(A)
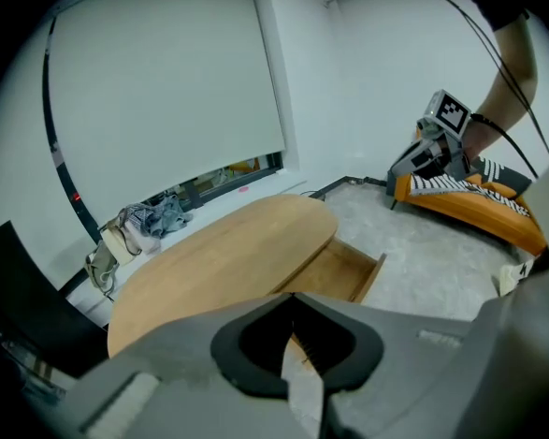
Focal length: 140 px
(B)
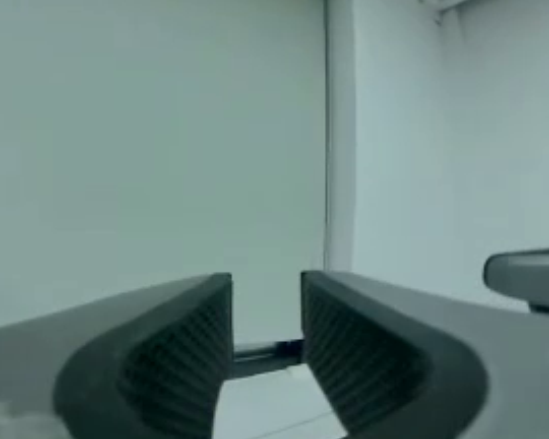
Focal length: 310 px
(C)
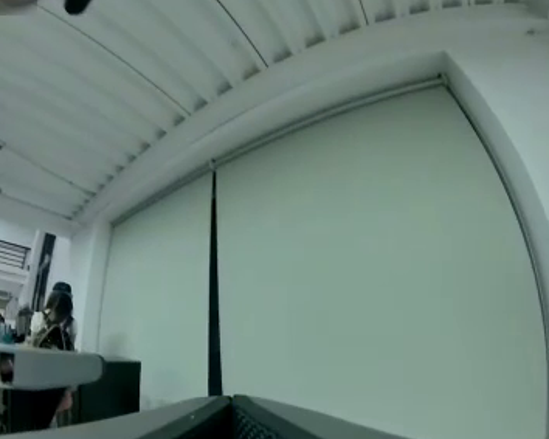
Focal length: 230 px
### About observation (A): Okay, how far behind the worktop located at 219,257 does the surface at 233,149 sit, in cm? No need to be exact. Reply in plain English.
Roughly 58 cm farther from the camera.

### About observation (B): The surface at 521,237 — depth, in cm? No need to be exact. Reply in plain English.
About 159 cm.

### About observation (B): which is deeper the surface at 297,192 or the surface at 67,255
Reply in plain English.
The surface at 297,192 lies farther out.

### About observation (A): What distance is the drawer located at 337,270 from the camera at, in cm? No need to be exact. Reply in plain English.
The camera is 43 cm from the drawer located at 337,270.

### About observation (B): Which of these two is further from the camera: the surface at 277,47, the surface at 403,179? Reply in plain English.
The surface at 403,179 is deeper.

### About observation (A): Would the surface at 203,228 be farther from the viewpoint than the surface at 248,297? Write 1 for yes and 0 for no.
1

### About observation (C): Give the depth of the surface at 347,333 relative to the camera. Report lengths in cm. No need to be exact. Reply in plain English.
About 99 cm.

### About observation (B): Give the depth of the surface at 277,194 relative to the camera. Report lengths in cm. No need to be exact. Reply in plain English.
133 cm from the camera.

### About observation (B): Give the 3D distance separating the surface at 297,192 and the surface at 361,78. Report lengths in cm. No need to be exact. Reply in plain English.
They're about 63 cm apart.

